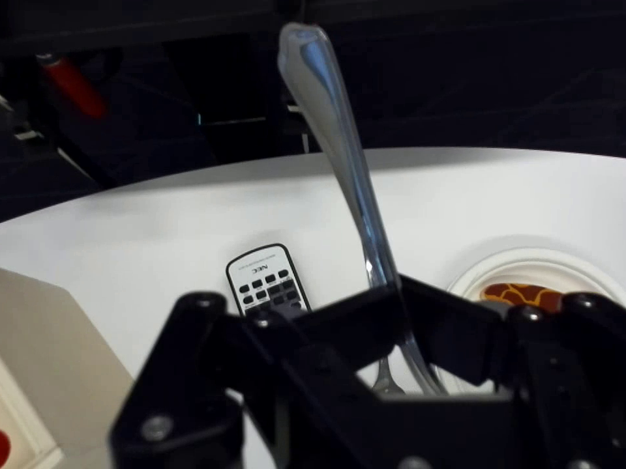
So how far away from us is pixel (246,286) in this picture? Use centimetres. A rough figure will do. approximately 35 centimetres
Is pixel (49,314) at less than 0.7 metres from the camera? yes
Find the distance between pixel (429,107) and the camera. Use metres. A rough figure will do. approximately 1.21 metres
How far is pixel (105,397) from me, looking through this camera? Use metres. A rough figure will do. approximately 0.29 metres
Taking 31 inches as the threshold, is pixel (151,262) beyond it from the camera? no
